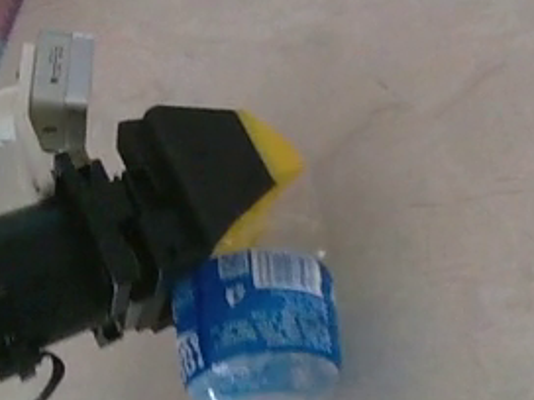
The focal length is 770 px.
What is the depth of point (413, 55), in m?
0.387
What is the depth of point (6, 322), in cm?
27.4
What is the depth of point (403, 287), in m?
0.340
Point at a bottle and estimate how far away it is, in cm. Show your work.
Position in the image: (256, 312)
Endpoints: (179, 356), (338, 335)
Size in pixels = √((338 − 179)² + (356 − 335)²) = 160 px
Actual size ≈ 6.2 cm
Distance = focal length × actual size / size in pixels = 770 × 6.2 / 160 = 29.8 cm
